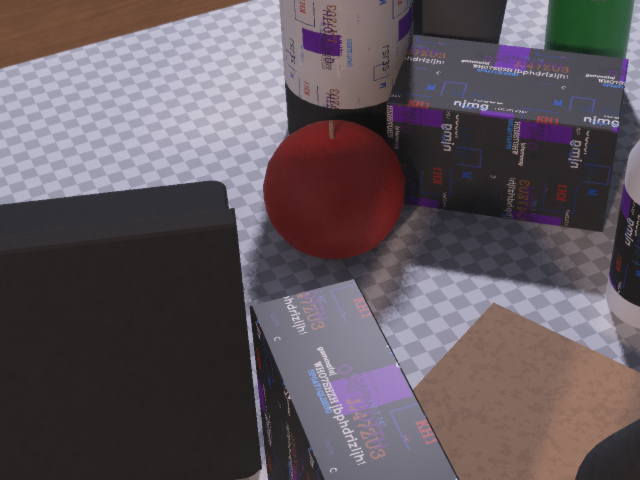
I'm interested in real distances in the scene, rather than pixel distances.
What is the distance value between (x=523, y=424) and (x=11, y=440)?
0.22 meters

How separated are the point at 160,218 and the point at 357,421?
0.307 feet

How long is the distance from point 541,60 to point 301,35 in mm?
134

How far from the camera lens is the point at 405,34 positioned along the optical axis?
2.281ft

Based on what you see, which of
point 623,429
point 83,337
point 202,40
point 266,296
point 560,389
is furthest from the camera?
point 202,40

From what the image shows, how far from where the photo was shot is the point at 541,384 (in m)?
0.57

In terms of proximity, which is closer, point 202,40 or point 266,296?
point 266,296

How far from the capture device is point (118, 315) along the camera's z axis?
1.435ft

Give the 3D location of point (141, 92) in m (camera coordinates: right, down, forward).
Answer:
(-0.115, -0.095, 0.796)

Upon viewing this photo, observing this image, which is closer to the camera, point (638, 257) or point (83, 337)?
point (83, 337)

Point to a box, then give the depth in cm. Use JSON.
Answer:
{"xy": [507, 130], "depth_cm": 65.0}

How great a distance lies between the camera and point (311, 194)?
625 mm

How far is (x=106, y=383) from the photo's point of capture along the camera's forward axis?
1.559 feet

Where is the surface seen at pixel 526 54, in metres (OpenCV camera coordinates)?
(0.115, -0.104, 0.688)

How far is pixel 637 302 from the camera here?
614 mm

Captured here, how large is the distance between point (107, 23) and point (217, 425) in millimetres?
1944

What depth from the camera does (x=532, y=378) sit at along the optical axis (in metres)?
0.57

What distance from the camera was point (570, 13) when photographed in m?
0.73
